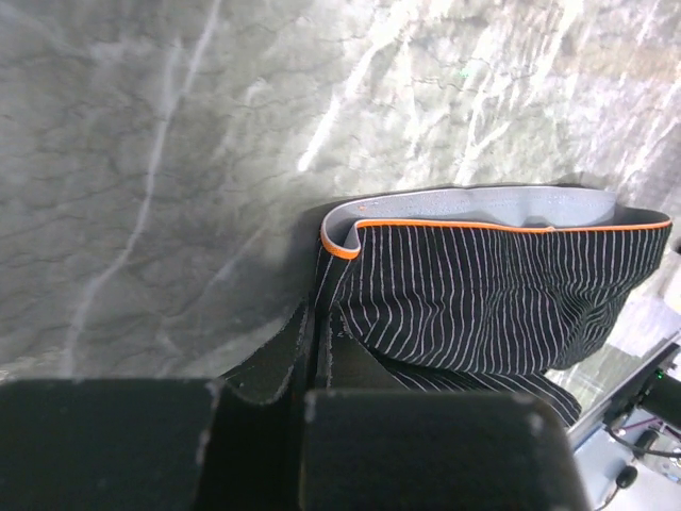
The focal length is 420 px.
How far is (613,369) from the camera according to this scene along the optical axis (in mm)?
498

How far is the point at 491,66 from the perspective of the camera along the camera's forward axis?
168mm

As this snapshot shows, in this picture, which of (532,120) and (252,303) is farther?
(532,120)

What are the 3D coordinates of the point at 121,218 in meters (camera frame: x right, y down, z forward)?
(-0.058, -0.011, 0.110)

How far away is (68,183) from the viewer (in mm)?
100

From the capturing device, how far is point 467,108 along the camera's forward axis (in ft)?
0.555

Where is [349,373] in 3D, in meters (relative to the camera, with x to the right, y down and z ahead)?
(0.002, 0.023, 0.082)

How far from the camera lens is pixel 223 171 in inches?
4.78

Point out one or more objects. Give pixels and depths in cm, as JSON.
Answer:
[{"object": "underwear", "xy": [500, 289], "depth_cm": 21.5}]

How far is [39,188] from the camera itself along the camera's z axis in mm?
97

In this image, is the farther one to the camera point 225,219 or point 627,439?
point 627,439

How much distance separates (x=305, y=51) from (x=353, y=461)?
11.8 cm

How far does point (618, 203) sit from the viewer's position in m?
0.301

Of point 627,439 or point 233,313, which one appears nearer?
point 233,313

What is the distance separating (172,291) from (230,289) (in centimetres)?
1.9

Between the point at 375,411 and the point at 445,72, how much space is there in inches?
5.97

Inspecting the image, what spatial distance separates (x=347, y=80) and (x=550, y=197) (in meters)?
0.150

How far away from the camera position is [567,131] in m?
0.221
